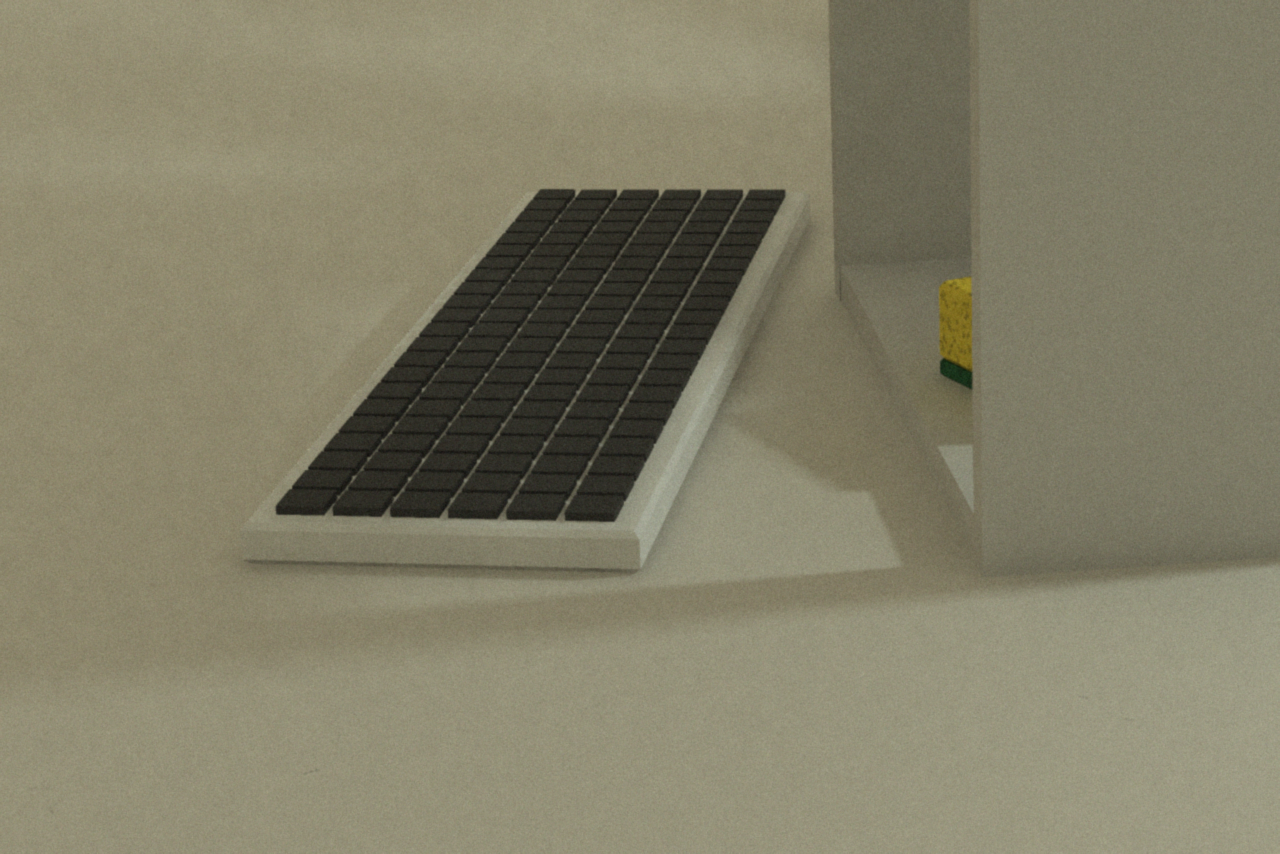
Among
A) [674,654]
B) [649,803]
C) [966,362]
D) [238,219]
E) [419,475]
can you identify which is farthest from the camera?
[238,219]

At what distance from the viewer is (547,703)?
0.857 meters

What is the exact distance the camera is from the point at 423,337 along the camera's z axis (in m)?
1.147

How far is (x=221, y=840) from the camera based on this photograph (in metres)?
0.782

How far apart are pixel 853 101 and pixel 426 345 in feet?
0.670

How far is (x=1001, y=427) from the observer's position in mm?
919

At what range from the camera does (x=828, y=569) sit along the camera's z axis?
947mm

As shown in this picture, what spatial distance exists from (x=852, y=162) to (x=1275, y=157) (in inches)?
13.03

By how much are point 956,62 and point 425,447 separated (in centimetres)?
30.8

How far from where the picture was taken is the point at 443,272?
51.09 inches

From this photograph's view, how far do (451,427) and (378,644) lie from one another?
153 mm

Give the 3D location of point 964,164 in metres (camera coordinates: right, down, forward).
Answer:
(0.130, -0.105, 1.217)

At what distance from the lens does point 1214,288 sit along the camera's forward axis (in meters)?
0.911

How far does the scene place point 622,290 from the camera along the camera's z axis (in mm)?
1197

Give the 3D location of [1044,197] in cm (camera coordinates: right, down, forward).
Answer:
(12.0, -6.8, 89.8)

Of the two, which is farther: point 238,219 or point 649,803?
point 238,219

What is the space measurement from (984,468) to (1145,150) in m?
0.108

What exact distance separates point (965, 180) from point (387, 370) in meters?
0.258

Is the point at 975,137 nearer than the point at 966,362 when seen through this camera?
Yes

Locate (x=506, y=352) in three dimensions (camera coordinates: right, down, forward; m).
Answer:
(-0.050, -0.028, 1.127)

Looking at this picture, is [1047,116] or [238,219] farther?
[238,219]

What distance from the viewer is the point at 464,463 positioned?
100.6cm

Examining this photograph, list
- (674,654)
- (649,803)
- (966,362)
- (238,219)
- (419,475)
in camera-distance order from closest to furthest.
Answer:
(649,803), (674,654), (419,475), (966,362), (238,219)
